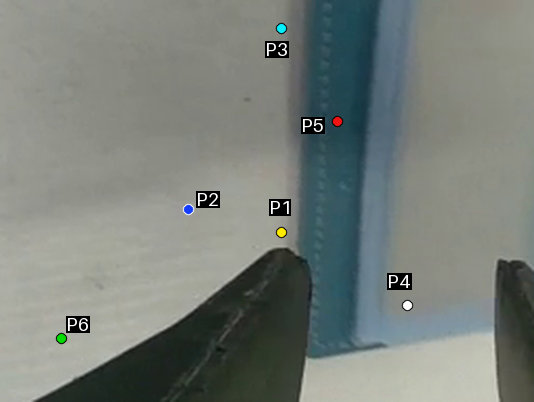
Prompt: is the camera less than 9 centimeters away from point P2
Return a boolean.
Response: false

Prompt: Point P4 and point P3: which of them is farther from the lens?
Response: point P4

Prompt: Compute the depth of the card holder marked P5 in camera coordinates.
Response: 18.4 centimeters

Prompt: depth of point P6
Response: 19.6 centimeters

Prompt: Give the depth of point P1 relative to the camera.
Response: 19.6 centimeters

